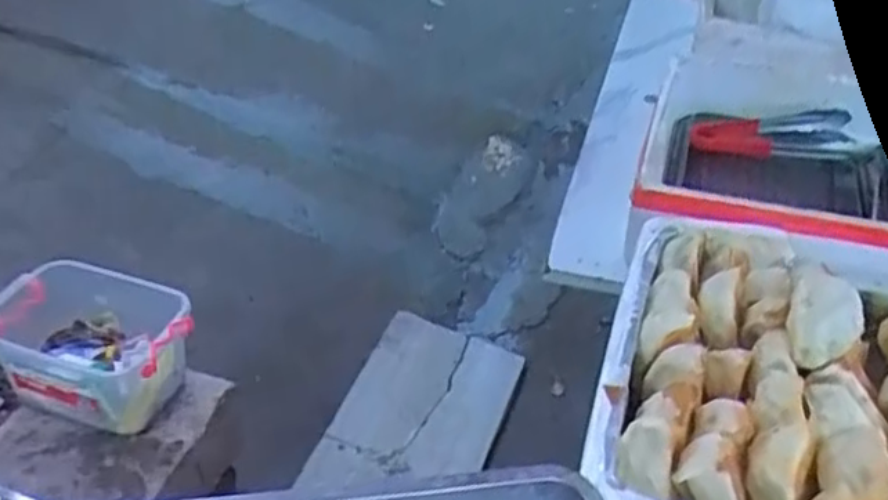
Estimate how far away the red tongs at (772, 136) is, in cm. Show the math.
Edges: (688, 139), (855, 140)
Real size ≈ 21.5 cm
Apparent size = √((855 − 688)² + (140 − 139)²) = 167 px
Focal length ≈ 860 px
Depth = focal length × real size / apparent size = 860 × 21.5 / 167 = 110.7 cm
